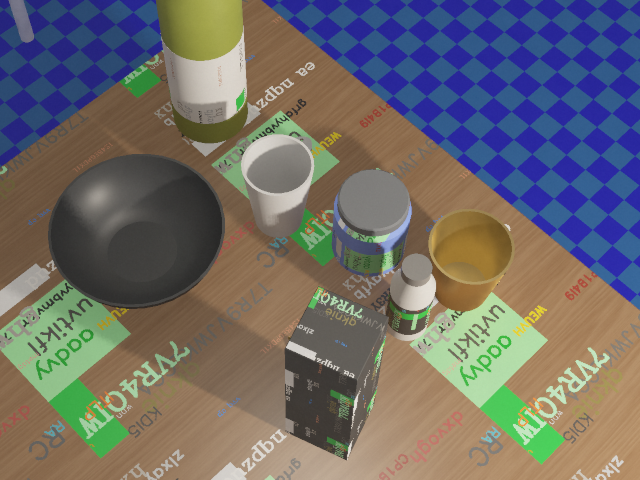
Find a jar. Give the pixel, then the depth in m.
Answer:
[371, 222], 1.195 m

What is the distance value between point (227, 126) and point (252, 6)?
0.202 metres

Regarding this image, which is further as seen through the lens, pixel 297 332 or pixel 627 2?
pixel 627 2

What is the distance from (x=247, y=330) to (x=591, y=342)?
367mm

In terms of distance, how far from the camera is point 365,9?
8.202 ft

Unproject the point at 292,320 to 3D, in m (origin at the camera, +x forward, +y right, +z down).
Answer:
(1.252, -0.029, 0.086)

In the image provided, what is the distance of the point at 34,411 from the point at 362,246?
1.235ft

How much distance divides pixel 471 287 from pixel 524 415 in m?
0.146

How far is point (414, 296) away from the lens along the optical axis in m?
1.160

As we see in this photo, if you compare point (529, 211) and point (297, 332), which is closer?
point (297, 332)

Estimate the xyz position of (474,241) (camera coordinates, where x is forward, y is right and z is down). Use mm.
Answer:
(1255, 166, 2)

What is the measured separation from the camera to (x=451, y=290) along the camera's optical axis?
1.209 metres

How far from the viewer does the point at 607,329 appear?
125.5 centimetres

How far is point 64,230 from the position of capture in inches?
49.62

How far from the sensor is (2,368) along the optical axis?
1.219m

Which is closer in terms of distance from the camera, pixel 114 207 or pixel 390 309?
pixel 390 309

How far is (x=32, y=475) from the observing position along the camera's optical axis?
1164 millimetres

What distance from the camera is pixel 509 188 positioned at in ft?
7.510

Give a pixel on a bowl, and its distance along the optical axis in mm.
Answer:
(136,231), 1297 mm
